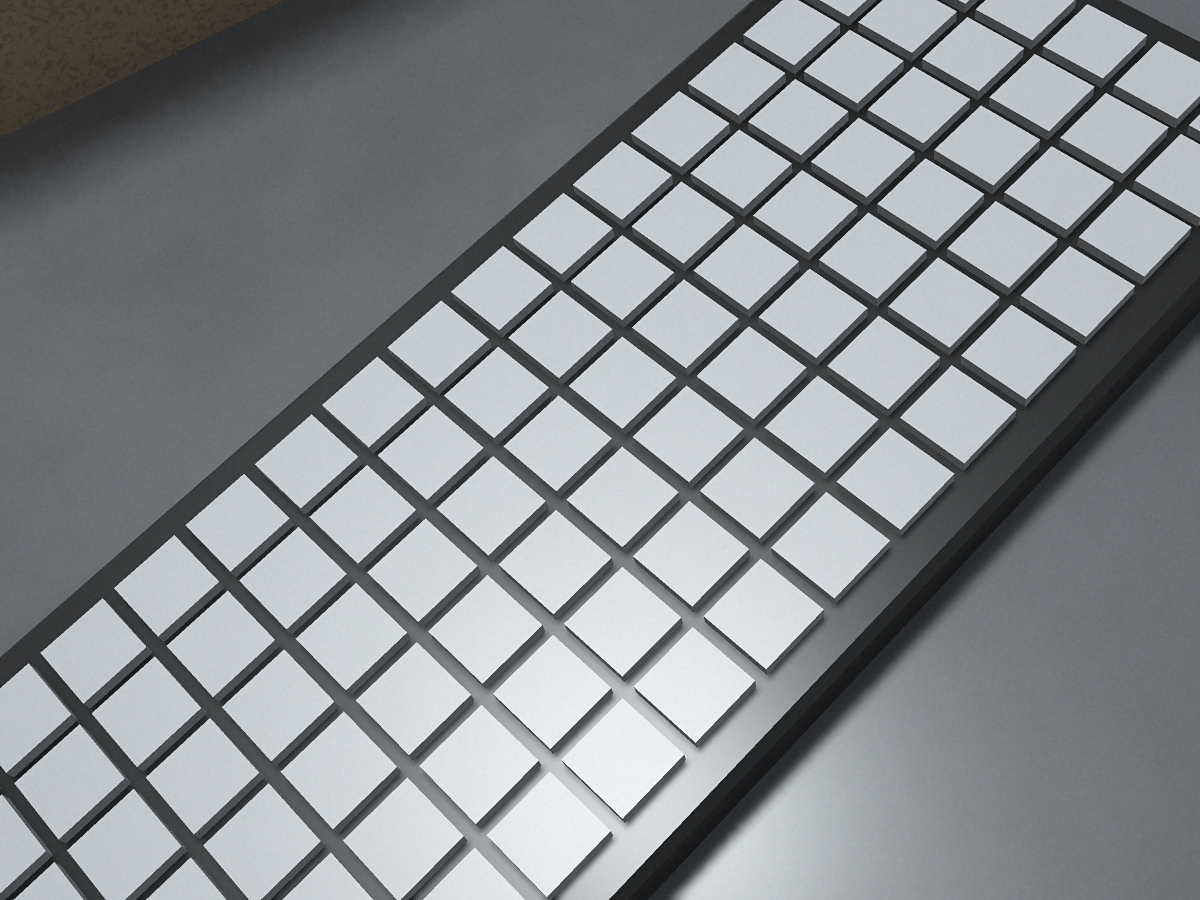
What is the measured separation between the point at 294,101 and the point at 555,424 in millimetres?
137

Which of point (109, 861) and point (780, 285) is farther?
point (780, 285)

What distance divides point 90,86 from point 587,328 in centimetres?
17.2

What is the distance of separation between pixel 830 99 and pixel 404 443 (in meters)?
0.127

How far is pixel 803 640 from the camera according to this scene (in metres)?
0.285

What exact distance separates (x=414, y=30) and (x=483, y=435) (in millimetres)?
137

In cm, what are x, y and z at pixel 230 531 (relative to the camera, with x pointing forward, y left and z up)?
(31.2, 7.6, -1.7)

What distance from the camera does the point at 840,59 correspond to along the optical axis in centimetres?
34.9

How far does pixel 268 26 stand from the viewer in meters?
0.409

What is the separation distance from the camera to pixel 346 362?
333 millimetres

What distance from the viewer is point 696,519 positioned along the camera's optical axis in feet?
0.975

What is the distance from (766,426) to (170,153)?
18.3 centimetres

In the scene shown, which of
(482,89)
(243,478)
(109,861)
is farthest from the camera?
(482,89)

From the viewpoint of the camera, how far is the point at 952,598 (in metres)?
0.299

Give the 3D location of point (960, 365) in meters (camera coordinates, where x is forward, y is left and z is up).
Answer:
(0.308, -0.073, 0.017)

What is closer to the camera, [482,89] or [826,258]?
[826,258]

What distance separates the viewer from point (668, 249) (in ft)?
1.083

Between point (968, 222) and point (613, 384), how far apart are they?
0.085 meters

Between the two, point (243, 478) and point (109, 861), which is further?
point (243, 478)

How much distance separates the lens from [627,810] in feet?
0.889

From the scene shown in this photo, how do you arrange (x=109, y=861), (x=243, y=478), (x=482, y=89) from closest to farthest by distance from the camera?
(x=109, y=861)
(x=243, y=478)
(x=482, y=89)

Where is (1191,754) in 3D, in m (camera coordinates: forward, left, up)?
(0.277, -0.108, -0.056)

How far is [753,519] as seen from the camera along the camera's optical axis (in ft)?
0.968
